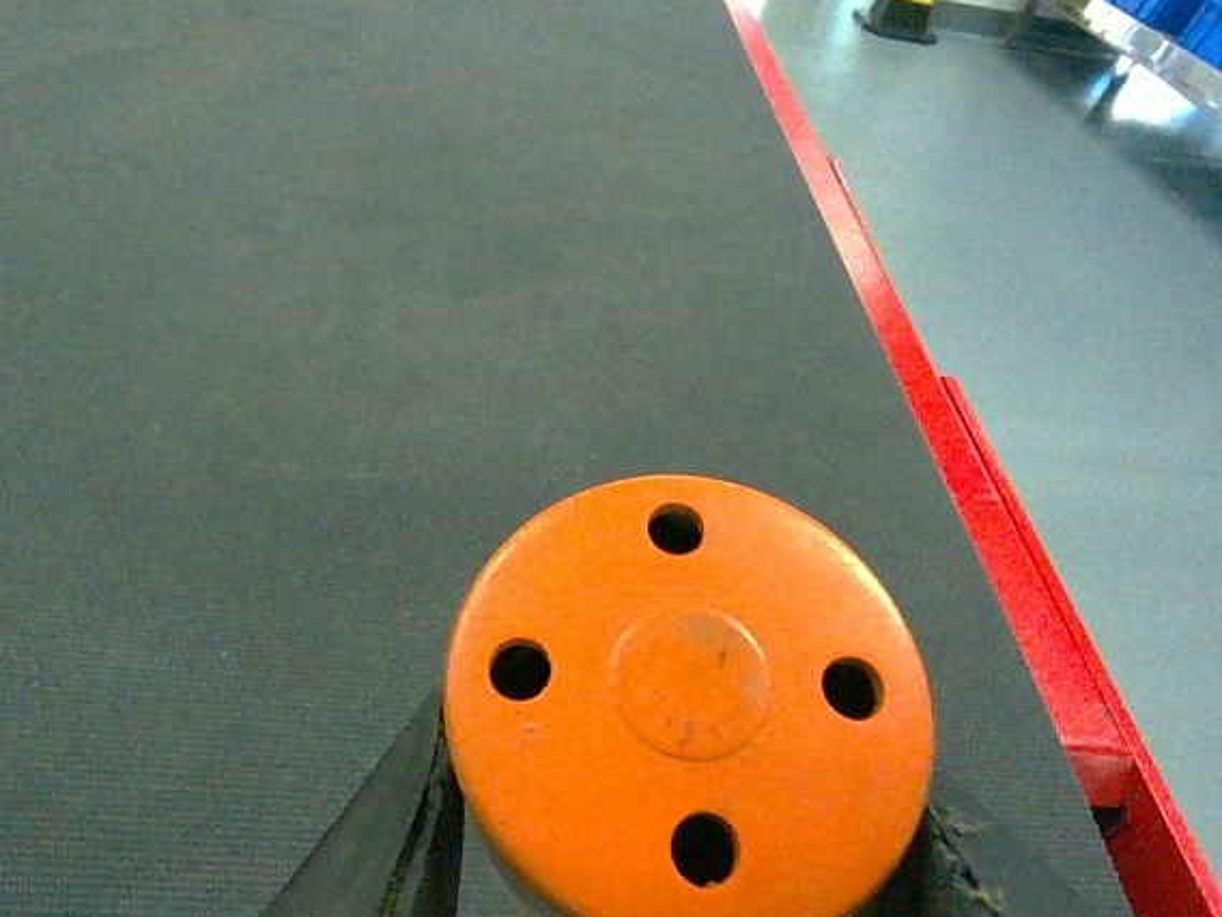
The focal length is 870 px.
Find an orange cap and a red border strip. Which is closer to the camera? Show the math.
Orange cap: pixel (689, 694), depth ~ 7.1 cm
Red border strip: pixel (1167, 881), depth ~ 30.4 cm
Comparison: 7.1 < 30.4
Closer to the camera: orange cap
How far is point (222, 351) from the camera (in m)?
0.393
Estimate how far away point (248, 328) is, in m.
0.408
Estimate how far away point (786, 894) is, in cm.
6.7
